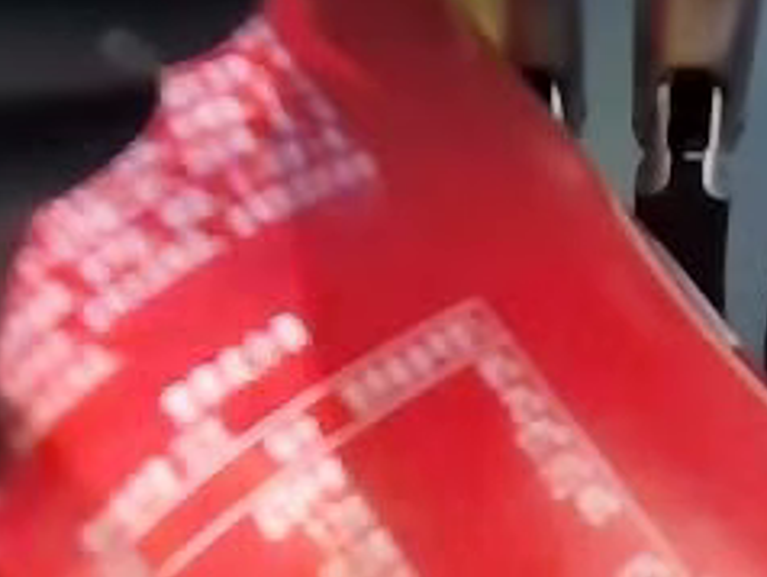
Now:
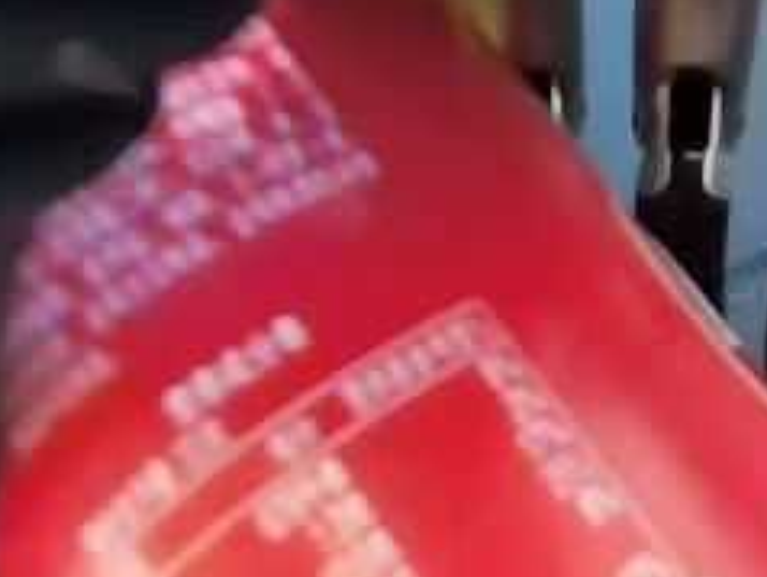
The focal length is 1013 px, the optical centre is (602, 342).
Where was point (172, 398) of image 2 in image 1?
moved
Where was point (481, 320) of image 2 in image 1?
moved
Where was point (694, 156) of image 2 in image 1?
on the gripper
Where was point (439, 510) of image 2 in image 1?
moved
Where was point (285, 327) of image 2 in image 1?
moved
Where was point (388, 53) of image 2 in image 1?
on the gripper
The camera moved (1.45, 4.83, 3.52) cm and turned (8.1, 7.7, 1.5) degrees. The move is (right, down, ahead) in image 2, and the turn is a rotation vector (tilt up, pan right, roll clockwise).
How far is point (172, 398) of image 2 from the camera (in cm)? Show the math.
Match in image 1: it moved, so can't triangulate
Estimated depth ≈ 7.5 cm
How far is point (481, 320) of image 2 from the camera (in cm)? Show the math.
Match in image 1: it moved, so can't triangulate
Estimated depth ≈ 7.8 cm
